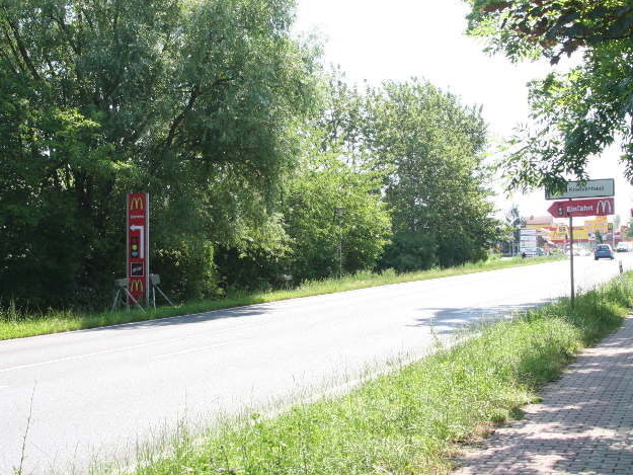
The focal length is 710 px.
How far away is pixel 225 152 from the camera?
24.9m

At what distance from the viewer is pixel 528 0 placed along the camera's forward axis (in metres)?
7.10

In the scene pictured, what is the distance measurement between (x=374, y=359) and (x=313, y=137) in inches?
747

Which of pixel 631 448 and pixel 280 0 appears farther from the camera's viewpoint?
pixel 280 0

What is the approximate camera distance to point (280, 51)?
2558 cm

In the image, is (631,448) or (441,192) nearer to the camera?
(631,448)

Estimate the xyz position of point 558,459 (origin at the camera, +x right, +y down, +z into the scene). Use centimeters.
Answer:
(188, 172, 544)

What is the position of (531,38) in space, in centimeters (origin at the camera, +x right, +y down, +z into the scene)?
(202, -187, 670)

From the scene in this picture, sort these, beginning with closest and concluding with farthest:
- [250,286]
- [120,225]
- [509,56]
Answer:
[509,56]
[120,225]
[250,286]

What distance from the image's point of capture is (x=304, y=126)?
91.6 ft

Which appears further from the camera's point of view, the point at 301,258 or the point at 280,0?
the point at 301,258

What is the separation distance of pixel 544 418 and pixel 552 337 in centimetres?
409

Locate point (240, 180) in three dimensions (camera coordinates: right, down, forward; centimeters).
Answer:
(-277, -207, 2607)

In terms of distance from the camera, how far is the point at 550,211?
1710 cm

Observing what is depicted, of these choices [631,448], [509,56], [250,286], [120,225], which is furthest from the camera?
[250,286]

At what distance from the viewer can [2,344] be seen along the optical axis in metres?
14.3

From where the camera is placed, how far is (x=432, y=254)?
181 ft

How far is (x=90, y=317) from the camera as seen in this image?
1895 centimetres

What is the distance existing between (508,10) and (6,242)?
1929 cm

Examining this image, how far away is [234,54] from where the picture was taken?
24.2 meters

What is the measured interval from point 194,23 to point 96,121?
4.84 metres

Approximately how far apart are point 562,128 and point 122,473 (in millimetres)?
7557

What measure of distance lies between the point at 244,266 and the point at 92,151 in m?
12.4
